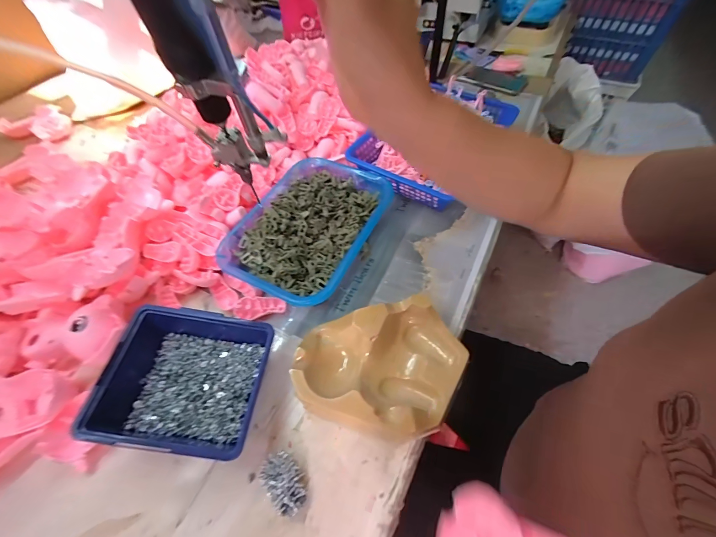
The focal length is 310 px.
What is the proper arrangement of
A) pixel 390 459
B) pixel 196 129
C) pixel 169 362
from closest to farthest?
pixel 196 129 → pixel 390 459 → pixel 169 362

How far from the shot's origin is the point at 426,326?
0.387 m

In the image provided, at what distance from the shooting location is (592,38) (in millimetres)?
1101

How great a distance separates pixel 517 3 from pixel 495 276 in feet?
2.799

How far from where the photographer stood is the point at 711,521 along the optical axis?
0.160 m

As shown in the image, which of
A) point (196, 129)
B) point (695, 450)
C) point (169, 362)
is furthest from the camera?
point (169, 362)

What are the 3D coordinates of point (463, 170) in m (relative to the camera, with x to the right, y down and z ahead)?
(0.081, -0.076, 0.243)

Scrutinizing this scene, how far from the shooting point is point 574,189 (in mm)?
288

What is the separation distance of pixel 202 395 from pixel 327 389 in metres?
0.154

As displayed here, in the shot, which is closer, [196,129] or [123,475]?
[196,129]

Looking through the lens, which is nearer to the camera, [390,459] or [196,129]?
[196,129]

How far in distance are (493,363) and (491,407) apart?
0.074 metres

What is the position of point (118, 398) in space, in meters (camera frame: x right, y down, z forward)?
(-0.267, 0.144, 0.351)

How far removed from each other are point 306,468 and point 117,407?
218 mm

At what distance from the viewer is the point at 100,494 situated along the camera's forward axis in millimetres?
336

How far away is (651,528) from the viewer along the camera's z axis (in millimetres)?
180

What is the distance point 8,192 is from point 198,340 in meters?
0.508

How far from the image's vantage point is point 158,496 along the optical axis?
33.8 cm

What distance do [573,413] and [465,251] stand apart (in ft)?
0.814

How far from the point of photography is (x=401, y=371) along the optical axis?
1.234 ft

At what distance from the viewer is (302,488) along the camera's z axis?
0.324 meters

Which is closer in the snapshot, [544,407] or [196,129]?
[196,129]

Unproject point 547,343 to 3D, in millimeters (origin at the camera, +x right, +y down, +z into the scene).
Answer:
(659, 261, 1092)
